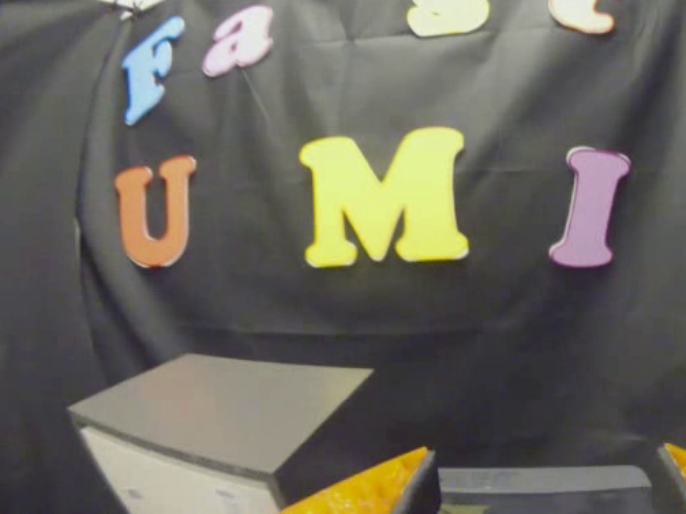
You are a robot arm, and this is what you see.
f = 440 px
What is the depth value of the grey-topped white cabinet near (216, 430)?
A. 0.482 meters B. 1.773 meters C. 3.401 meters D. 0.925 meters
A. 0.482 meters
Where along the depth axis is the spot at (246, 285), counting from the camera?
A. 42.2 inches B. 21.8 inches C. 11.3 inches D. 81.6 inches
A. 42.2 inches
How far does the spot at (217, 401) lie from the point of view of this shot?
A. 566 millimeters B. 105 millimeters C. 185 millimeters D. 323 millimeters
A. 566 millimeters
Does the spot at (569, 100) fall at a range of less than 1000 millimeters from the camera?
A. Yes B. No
A. Yes
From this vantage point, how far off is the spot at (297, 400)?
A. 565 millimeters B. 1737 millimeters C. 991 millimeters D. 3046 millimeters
A. 565 millimeters
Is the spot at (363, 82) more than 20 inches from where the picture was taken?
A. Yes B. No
A. Yes
